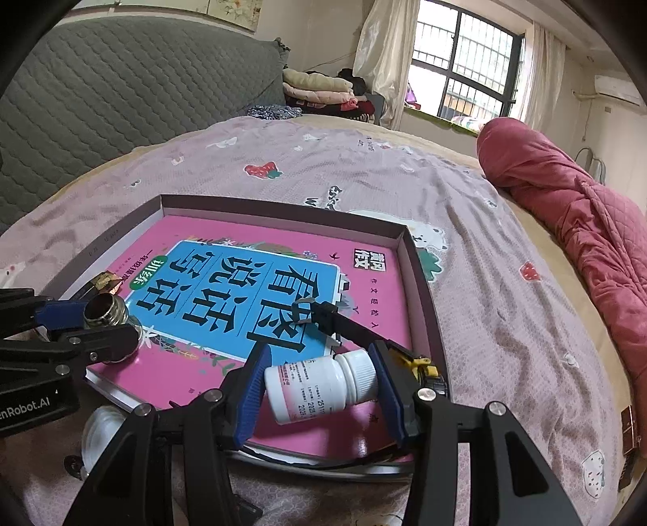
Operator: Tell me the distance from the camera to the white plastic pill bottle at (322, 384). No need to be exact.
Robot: 9 centimetres
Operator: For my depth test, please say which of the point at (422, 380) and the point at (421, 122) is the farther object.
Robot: the point at (421, 122)
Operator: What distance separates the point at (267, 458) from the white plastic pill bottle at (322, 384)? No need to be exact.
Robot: 4 centimetres
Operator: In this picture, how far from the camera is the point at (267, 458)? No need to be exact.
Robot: 8 centimetres
